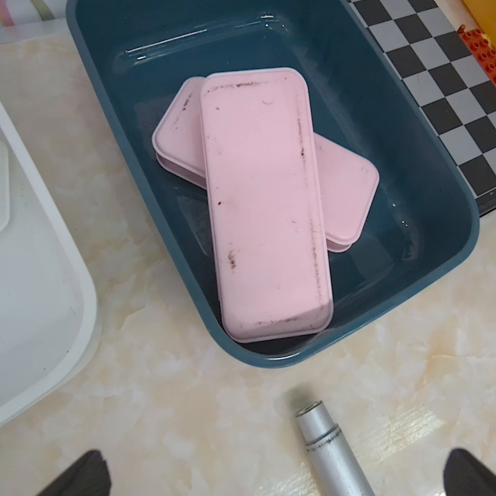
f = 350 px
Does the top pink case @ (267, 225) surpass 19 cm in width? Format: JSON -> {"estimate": false}
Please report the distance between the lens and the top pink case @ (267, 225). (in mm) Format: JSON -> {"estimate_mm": 272}
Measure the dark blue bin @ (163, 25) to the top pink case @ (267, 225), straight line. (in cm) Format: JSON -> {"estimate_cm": 24.0}
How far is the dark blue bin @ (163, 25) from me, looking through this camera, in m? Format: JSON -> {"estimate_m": 0.354}
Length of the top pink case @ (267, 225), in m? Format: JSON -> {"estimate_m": 0.199}
